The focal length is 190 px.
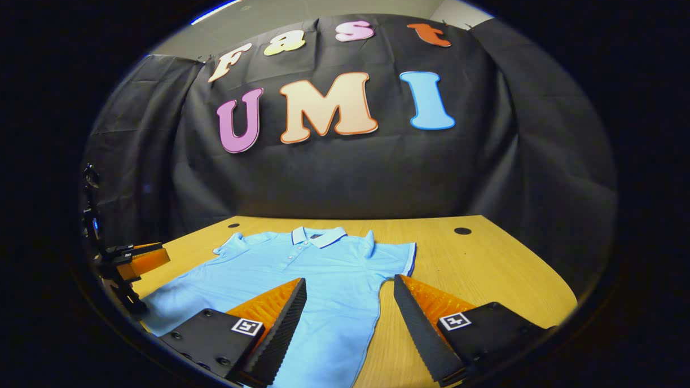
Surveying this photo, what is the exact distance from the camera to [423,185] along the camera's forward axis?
23.21 inches

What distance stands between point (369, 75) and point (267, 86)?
43.0 centimetres

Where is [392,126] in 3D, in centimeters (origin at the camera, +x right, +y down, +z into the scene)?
(16.0, -26.2, 56.4)

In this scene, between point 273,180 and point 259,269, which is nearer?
point 259,269

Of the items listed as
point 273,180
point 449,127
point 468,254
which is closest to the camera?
point 468,254

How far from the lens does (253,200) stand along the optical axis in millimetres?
722

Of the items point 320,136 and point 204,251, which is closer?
point 204,251

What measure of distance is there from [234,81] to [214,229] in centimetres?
79.8

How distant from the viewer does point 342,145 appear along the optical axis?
1.986 ft

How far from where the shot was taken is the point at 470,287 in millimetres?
219

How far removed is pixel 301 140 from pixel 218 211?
0.58m

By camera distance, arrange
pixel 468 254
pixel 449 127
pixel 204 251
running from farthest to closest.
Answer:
pixel 449 127, pixel 204 251, pixel 468 254

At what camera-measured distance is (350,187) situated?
0.64 metres

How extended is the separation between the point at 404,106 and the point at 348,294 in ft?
2.10

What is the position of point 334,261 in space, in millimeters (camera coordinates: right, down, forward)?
(-22, 163, 362)

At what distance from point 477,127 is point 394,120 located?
322 millimetres

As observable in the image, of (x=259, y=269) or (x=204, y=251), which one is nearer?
(x=259, y=269)

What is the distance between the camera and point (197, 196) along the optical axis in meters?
0.74

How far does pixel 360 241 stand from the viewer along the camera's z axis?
1.527 ft

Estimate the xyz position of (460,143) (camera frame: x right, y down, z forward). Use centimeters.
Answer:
(40.5, -20.7, 52.1)

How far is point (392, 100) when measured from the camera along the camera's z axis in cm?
54.5

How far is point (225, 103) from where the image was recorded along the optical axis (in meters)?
0.62

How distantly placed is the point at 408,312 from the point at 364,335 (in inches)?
5.43
